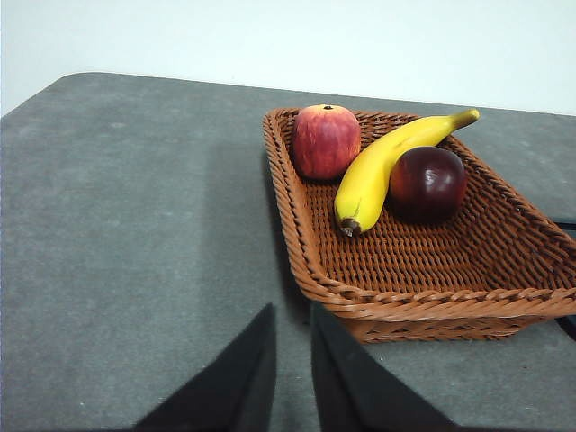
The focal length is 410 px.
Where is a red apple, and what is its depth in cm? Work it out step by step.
Position in the image: (326, 140)
Endpoints: (326, 105), (326, 180)
Size in the image = 180 - 105 = 75 px
True size ≈ 7.2 cm
Distance = focal length × true size / size in the image = 410 × 7.2 / 75 = 39.4 cm
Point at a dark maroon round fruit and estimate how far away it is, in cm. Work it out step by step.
Position in the image: (427, 180)
Endpoints: (390, 184), (466, 184)
Size in the image = 466 - 390 = 76 px
True size ≈ 6.2 cm
Distance = focal length × true size / size in the image = 410 × 6.2 / 76 = 33.4 cm
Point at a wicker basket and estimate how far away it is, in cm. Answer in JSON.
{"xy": [405, 261], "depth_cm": 32.6}
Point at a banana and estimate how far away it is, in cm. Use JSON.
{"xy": [378, 166], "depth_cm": 36.8}
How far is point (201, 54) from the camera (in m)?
0.67
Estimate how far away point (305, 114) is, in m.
0.40
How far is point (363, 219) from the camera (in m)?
0.32
